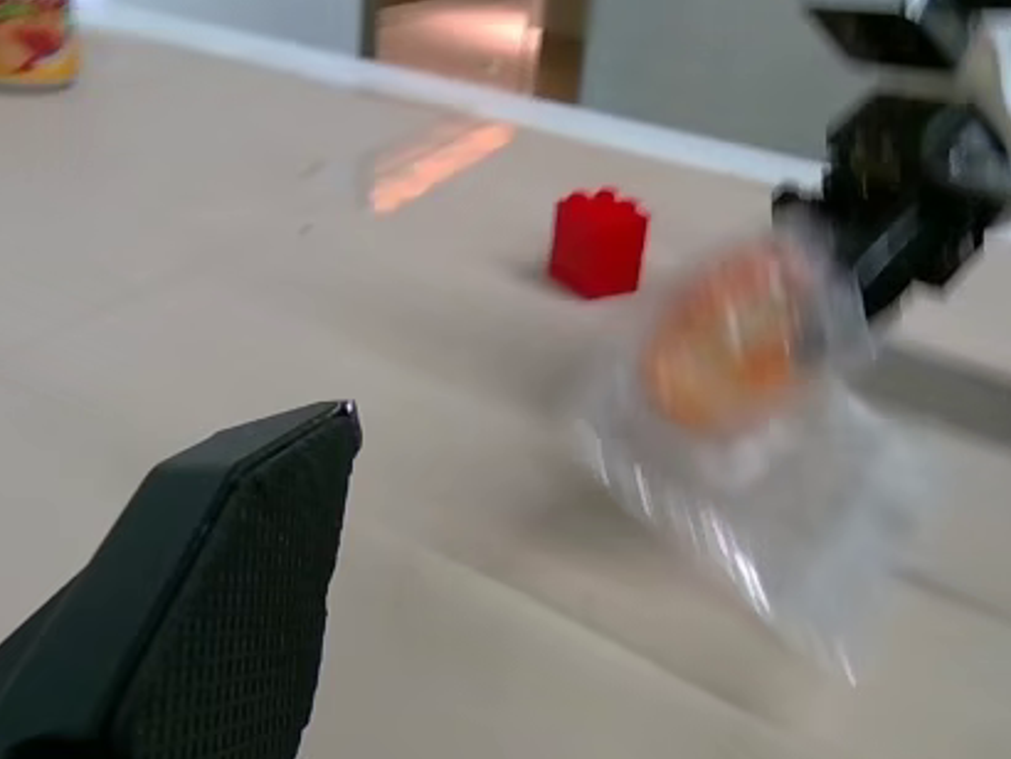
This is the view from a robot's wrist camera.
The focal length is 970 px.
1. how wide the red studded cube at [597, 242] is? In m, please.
~0.041 m
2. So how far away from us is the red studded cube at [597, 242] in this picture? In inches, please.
~16.5 in
